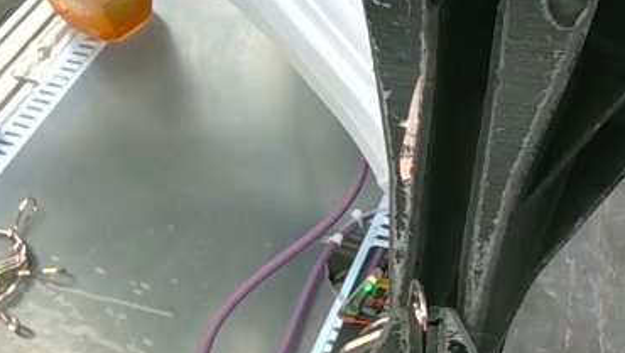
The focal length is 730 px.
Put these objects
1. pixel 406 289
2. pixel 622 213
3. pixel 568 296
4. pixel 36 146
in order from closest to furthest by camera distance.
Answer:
pixel 406 289 → pixel 568 296 → pixel 622 213 → pixel 36 146

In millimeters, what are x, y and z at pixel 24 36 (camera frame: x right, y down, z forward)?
(-285, -139, 810)

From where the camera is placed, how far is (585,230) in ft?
1.809

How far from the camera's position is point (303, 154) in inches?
25.54

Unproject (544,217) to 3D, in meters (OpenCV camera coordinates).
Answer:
(0.055, 0.009, 0.167)

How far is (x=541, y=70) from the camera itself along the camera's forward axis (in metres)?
0.135

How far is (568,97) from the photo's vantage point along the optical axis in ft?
0.519

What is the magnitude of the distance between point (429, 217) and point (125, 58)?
0.655m

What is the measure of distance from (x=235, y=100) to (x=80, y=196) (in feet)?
0.523

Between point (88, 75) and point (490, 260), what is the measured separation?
667 millimetres

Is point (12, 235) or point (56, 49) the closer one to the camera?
point (12, 235)

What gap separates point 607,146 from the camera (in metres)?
0.174

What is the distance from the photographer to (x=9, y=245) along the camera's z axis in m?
0.639

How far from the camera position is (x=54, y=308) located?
593 mm

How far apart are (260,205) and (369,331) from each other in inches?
6.00

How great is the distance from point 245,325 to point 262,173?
14.5 cm

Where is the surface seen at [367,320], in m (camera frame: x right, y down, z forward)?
(0.041, 0.105, 0.530)

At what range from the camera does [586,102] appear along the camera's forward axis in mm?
159

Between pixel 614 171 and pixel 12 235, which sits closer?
pixel 614 171

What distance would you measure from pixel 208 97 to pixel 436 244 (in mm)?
578

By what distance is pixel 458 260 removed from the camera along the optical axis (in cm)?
15.2

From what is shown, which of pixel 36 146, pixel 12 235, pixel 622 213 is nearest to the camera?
pixel 622 213
